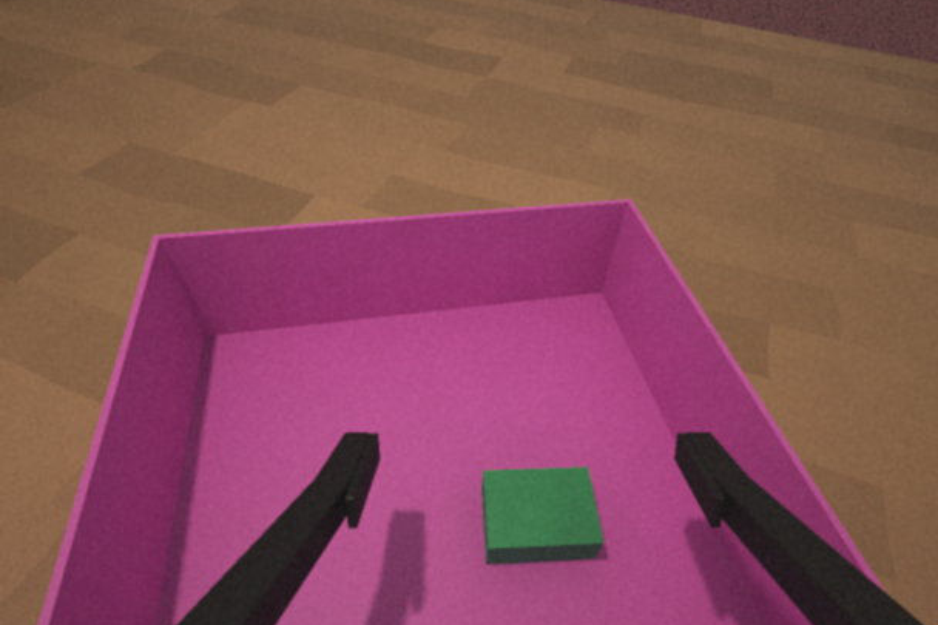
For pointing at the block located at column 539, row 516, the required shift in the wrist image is down.
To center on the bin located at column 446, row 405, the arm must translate left.
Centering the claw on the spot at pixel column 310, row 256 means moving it 0.09 metres to the left and 0.04 metres up.
